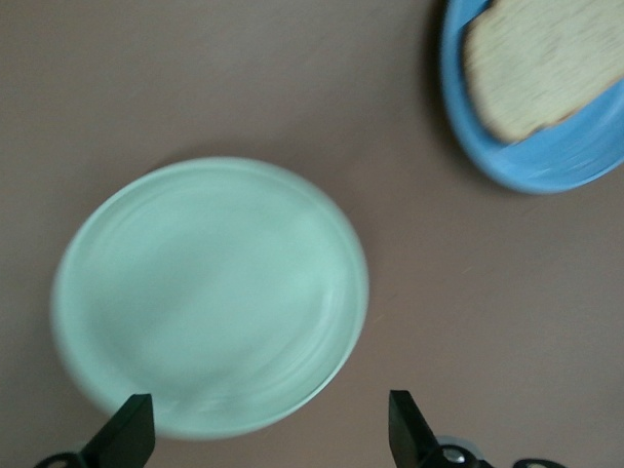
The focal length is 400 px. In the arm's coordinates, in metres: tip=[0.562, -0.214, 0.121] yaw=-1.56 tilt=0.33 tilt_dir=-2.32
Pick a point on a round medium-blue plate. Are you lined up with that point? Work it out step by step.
Round medium-blue plate: pixel (542, 168)
Where the gripper would land: (239, 284)
Offset right in the picture ≈ 0.233 m
Offset up in the picture ≈ 0.072 m
Picture right, in the arm's axes = (cos(yaw), sin(yaw)) = (cos(-1.56), sin(-1.56)) = (0.011, -1.000)
Picture up, in the arm's axes = (-sin(yaw), cos(yaw)) = (1.000, 0.011)
Move = offset right × picture right + offset up × picture up = 0.233 × (0.011, -1.000) + 0.072 × (1.000, 0.011) = (0.075, -0.232) m
Goal = tip + move = (0.562, -0.214) + (0.075, -0.232) = (0.637, -0.446) m
Length of the move = √(0.075² + (-0.232)²) = 0.244 m
Lined up (within 0.02 m)? 0.244 ≥ 0.02, so no
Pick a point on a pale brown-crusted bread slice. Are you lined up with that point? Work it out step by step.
Pale brown-crusted bread slice: pixel (542, 62)
Where the gripper would land: (239, 284)
Offset right in the picture ≈ 0.202 m
Offset up in the picture ≈ 0.144 m
Picture right, in the arm's axes = (cos(yaw), sin(yaw)) = (cos(-1.56), sin(-1.56)) = (0.011, -1.000)
Picture up, in the arm's axes = (-sin(yaw), cos(yaw)) = (1.000, 0.011)
Move = offset right × picture right + offset up × picture up = 0.202 × (0.011, -1.000) + 0.144 × (1.000, 0.011) = (0.146, -0.200) m
Goal = tip + move = (0.562, -0.214) + (0.146, -0.200) = (0.708, -0.414) m
Length of the move = √(0.146² + (-0.200)²) = 0.248 m
Lined up (within 0.02 m)? 0.248 ≥ 0.02, so no
